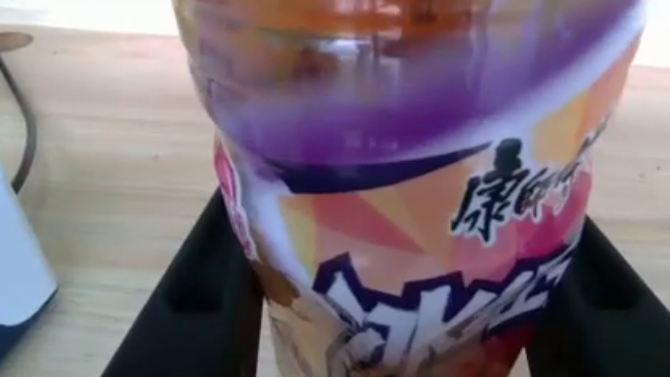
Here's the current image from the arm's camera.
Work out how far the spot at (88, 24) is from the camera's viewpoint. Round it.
49 cm
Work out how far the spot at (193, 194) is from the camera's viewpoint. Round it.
30 cm
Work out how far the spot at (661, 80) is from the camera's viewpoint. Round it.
43 cm
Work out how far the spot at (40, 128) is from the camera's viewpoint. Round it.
35 cm
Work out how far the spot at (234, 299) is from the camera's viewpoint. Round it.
9 cm
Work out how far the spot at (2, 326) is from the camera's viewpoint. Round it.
19 cm
